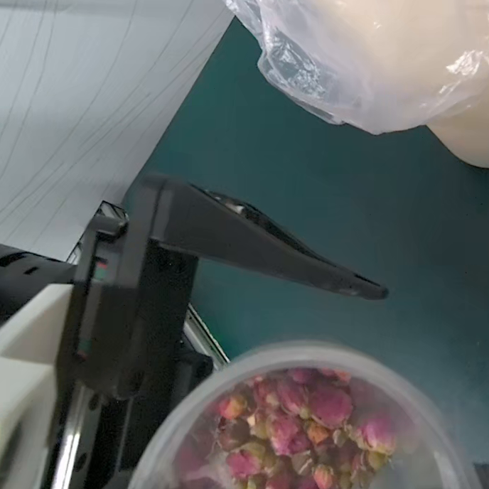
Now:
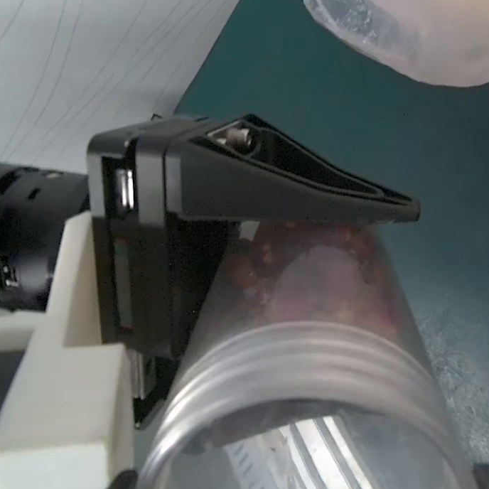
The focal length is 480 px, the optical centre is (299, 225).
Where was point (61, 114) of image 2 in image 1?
[2, 206]
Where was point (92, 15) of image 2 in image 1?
[44, 106]
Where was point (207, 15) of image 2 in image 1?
[156, 107]
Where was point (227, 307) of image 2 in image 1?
moved
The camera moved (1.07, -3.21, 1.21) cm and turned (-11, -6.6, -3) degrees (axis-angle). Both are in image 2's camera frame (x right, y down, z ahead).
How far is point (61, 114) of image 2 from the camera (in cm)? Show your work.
Match in image 1: (2, 206)
Lens distortion: small, but non-square pixels can throw off triangulation
Estimated depth ≈ 67.0 cm
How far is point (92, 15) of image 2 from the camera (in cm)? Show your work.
Match in image 1: (44, 106)
Lens distortion: small, but non-square pixels can throw off triangulation
Estimated depth ≈ 61.1 cm
